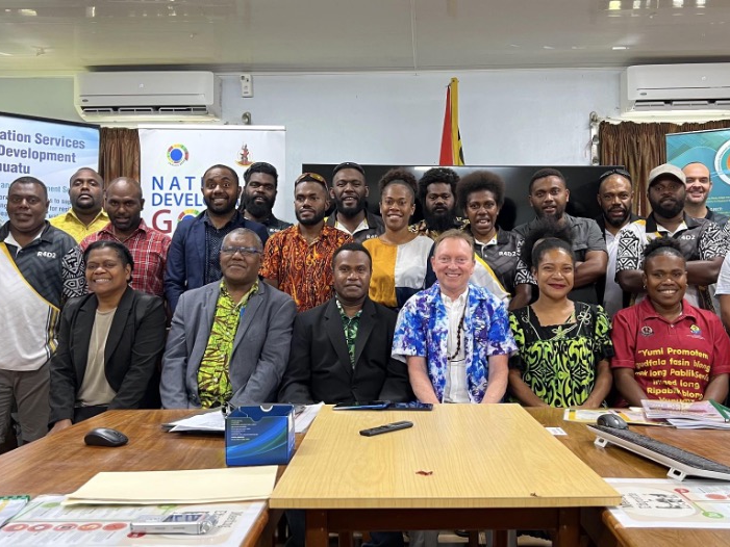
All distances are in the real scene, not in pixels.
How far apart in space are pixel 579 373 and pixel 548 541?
3.20 ft

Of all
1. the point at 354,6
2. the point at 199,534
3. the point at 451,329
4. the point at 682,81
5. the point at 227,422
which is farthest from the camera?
the point at 682,81

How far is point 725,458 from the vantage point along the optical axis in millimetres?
1706

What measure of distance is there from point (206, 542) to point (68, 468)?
689 millimetres

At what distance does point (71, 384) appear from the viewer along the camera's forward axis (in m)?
3.16

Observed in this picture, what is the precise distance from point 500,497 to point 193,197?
15.3ft

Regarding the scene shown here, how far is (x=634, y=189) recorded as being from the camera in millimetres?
6314

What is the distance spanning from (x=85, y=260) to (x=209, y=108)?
341 centimetres

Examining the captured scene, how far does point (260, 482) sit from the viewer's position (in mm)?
1486

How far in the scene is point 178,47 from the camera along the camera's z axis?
19.5 ft

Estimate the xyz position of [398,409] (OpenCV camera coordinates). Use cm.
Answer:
(12, 47, 228)

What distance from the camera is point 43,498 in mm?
1435

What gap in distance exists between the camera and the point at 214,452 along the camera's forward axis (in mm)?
1811

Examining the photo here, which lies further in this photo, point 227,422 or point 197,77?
point 197,77

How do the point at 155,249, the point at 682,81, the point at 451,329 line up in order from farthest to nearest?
the point at 682,81
the point at 155,249
the point at 451,329

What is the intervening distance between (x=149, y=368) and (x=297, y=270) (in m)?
0.95

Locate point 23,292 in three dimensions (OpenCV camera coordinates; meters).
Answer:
(-1.79, 0.10, 3.54)

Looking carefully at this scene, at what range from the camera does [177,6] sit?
5.02 meters

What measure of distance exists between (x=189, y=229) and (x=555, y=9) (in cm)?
324

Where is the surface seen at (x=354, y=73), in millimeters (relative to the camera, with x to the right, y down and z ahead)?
(-102, -2010, 6651)

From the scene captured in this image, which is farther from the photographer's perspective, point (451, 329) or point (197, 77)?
point (197, 77)

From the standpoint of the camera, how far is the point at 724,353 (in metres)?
2.92

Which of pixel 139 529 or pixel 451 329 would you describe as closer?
pixel 139 529
